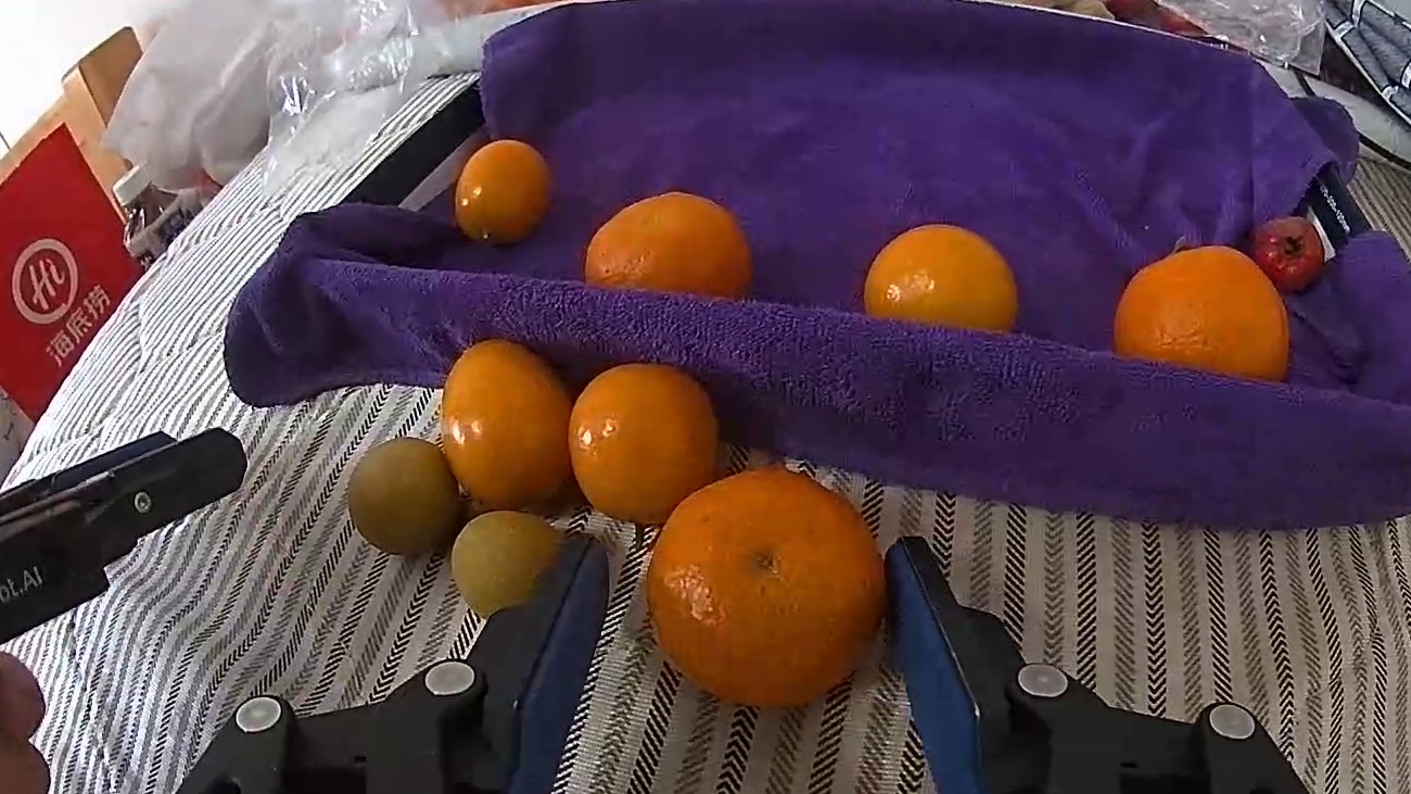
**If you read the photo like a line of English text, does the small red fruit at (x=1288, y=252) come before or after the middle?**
after

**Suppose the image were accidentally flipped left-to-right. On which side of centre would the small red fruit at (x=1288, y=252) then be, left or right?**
left

